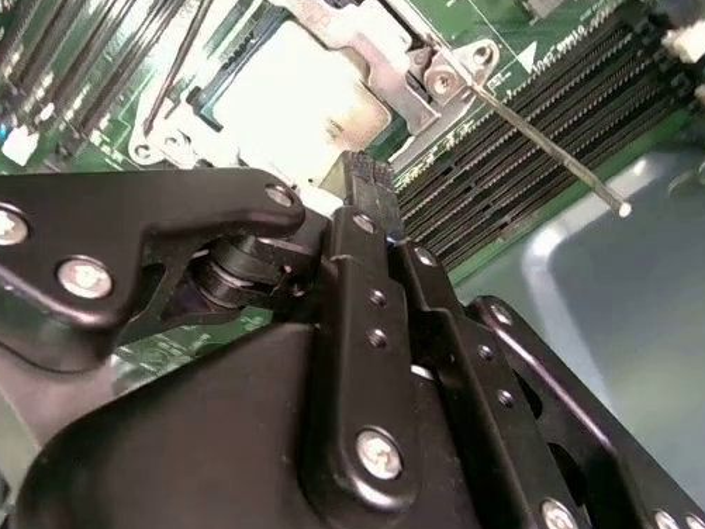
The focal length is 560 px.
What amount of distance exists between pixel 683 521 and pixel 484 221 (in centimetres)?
12.3

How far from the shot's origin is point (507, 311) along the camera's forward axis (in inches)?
5.19

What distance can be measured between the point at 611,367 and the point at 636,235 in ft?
0.153

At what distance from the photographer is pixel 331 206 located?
14.0cm

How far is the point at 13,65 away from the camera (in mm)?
159

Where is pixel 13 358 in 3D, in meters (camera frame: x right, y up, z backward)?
(-0.044, -0.012, -0.069)

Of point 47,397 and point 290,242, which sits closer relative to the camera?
point 47,397

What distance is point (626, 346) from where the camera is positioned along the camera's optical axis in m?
0.162

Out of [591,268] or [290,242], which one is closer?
[290,242]

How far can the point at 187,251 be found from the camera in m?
0.099

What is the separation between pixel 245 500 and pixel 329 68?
131 millimetres

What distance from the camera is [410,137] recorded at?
180 millimetres

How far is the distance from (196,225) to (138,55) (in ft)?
0.306

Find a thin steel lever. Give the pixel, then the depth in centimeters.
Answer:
[546, 141], 13.5 centimeters

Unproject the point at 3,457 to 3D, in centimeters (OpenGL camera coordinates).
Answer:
(-4.4, -2.5, -6.7)

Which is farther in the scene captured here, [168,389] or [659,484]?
[659,484]

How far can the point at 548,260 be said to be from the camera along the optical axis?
0.202m

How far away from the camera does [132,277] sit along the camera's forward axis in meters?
0.076
